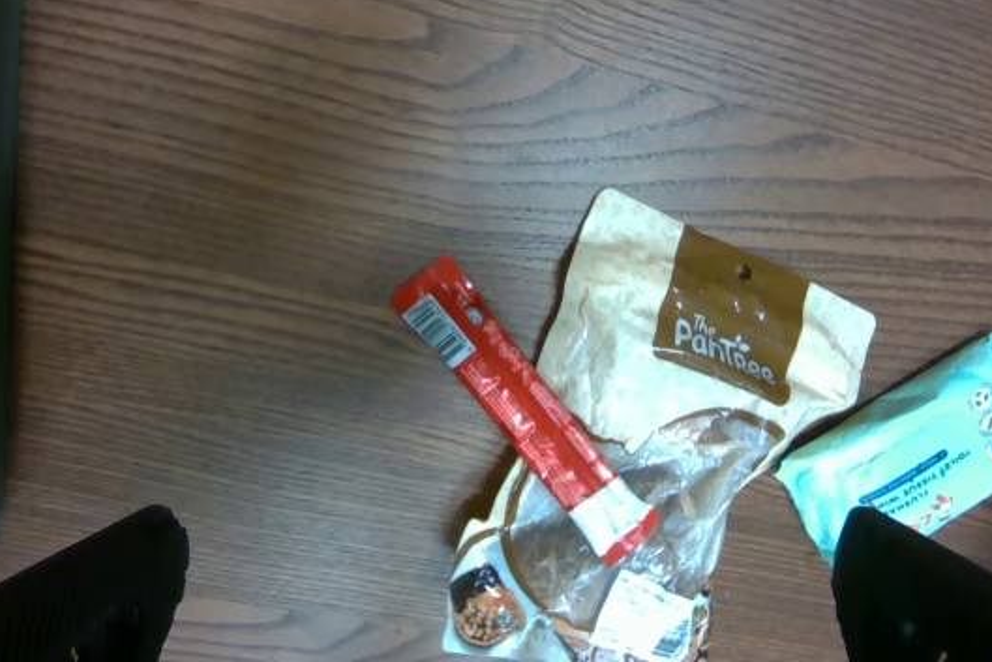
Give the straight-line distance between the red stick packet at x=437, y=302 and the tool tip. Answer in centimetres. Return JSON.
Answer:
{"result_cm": 17.6}
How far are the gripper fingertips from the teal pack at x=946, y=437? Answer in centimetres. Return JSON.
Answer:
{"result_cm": 29.6}
